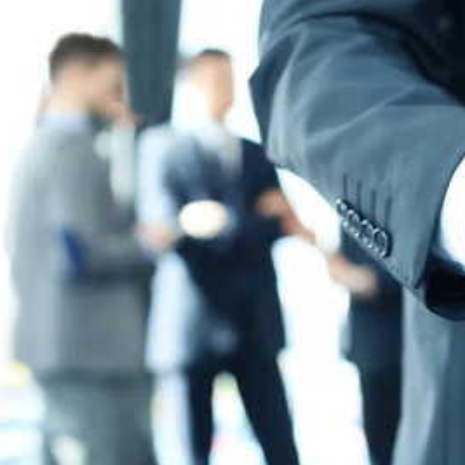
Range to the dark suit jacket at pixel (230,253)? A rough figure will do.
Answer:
4.6 meters
